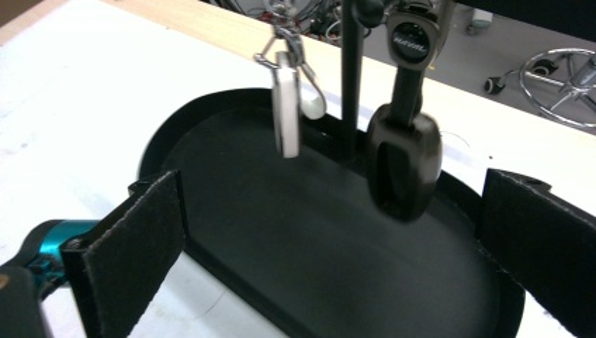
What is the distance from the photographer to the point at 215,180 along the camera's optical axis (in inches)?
10.68

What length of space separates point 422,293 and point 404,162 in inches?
4.38

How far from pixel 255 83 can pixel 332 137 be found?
111 mm

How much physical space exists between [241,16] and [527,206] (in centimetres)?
42.2

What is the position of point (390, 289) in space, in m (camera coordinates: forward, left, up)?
(0.214, -0.065, -0.085)

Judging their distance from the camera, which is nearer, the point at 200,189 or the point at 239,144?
the point at 200,189

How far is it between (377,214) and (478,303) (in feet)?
0.29

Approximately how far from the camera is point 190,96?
325 millimetres

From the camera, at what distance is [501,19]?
129.5cm

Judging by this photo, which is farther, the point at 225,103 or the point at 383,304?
the point at 225,103

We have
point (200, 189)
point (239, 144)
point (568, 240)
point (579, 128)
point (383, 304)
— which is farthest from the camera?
point (579, 128)

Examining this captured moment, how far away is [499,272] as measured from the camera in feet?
0.69

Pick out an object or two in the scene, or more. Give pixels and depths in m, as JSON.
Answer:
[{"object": "white rectangular tag", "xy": [287, 106], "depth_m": 0.175}, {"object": "black oval tray", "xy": [315, 259], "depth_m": 0.229}, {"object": "black key fob", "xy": [405, 159], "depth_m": 0.153}]

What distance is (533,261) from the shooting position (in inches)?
2.89

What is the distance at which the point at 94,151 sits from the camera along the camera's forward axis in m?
0.30

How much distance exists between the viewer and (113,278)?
2.39 inches

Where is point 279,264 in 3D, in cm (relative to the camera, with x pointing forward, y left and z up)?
(23.0, 1.4, -7.2)

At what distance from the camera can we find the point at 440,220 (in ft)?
0.77
